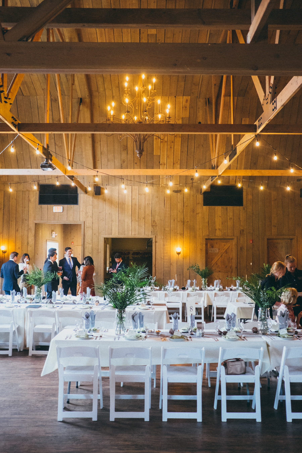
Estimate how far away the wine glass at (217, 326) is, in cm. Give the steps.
Opposite edges: (218, 319), (217, 332)
Physical span: about 17.8 cm
Span in the image = sqrt((218 - 217)^2 + (332 - 319)^2) = 13 px
Focal length: about 350 px
Distance = focal length * physical span / span in the image = 350 * 17.8 / 13 = 479.2 cm
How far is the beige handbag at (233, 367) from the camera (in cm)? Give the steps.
Opposite edges: (221, 364), (245, 364)
Physical span: about 26.9 cm
Span in the image = 245 - 221 = 24 px
Distance = focal length * physical span / span in the image = 350 * 26.9 / 24 = 392.3 cm
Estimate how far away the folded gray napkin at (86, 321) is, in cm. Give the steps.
Opposite edges: (86, 311), (86, 329)
Physical span: about 23.3 cm
Span in the image = 329 - 311 = 18 px
Distance = focal length * physical span / span in the image = 350 * 23.3 / 18 = 453.1 cm
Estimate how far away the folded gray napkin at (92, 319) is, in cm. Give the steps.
Opposite edges: (92, 310), (91, 328)
Physical span: about 24.4 cm
Span in the image = sqrt((92 - 91)^2 + (328 - 310)^2) = 18 px
Distance = focal length * physical span / span in the image = 350 * 24.4 / 18 = 474.4 cm
